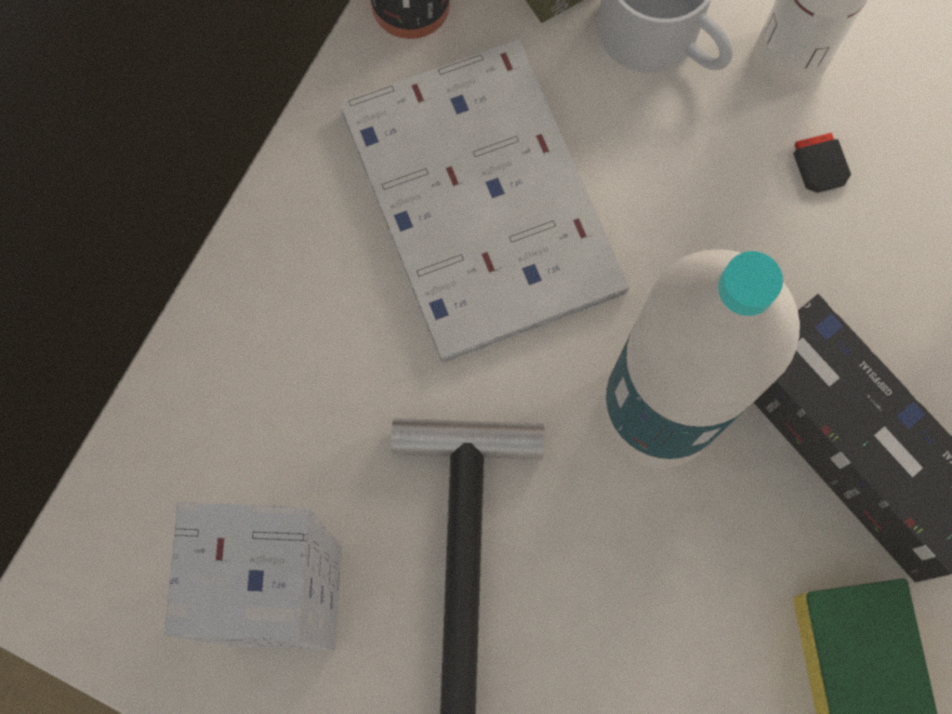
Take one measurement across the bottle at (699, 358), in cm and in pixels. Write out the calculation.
Physical size ≈ 8.5 cm
Edges: (644, 303), (747, 406)
Size in the image = √((747 - 644)² + (406 - 303)²) = 146 px
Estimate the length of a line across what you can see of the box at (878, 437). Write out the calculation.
Physical size ≈ 9.1 cm
Edges: (826, 484), (919, 401)
Size in the image = √((919 - 826)² + (484 - 401)²) = 125 px
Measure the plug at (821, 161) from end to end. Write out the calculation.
Physical size ≈ 4.5 cm
Edges: (812, 137), (831, 188)
Size in the image = √((831 - 812)² + (188 - 137)²) = 54 px
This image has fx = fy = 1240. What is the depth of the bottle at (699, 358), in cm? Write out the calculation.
Depth = focal length · physical size / size in the image = 1240 · 8.5 / 146 = 72.2 cm
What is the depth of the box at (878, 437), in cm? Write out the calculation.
Depth = focal length · physical size / size in the image = 1240 · 9.1 / 125 = 90.3 cm
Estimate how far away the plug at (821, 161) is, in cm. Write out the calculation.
Depth = focal length · physical size / size in the image = 1240 · 4.5 / 54 = 103.3 cm
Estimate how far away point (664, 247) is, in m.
0.958
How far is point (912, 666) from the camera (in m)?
0.840
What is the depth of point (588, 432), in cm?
92.0
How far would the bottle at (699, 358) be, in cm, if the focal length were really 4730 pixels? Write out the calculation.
Depth = focal length · physical size / size in the image = 4730 · 8.5 / 146 = 275.4 cm
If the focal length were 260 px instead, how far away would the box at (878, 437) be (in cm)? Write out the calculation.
Depth = focal length · physical size / size in the image = 260 · 9.1 / 125 = 18.9 cm
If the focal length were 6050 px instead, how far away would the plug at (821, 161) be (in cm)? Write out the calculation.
Depth = focal length · physical size / size in the image = 6050 · 4.5 / 54 = 504.2 cm
